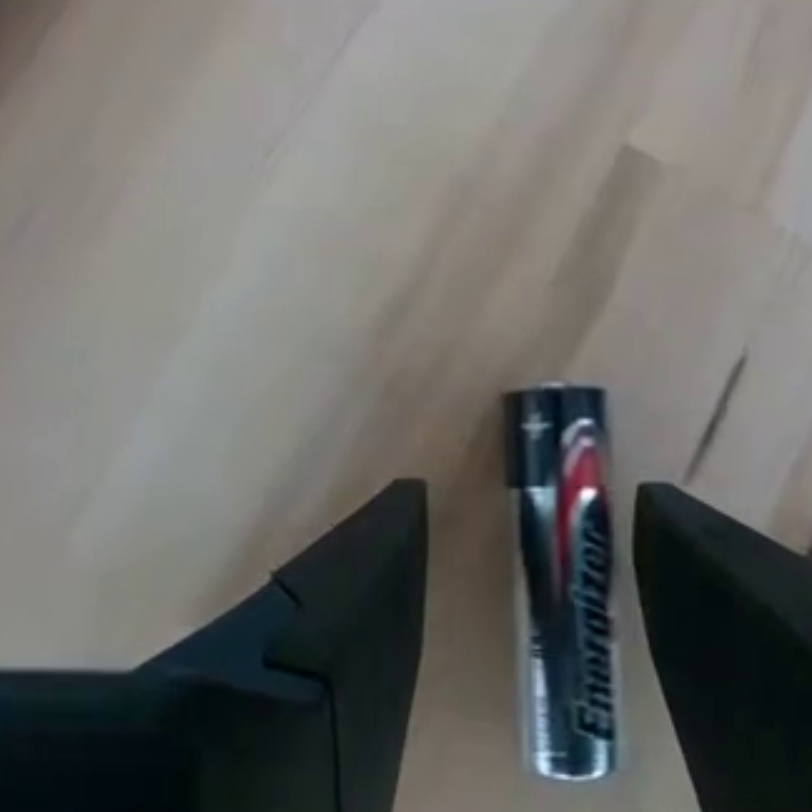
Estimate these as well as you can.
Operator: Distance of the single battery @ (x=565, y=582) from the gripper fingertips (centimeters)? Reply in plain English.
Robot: Straight-line range from the fingertips to the single battery @ (x=565, y=582): 1.0 centimeters.
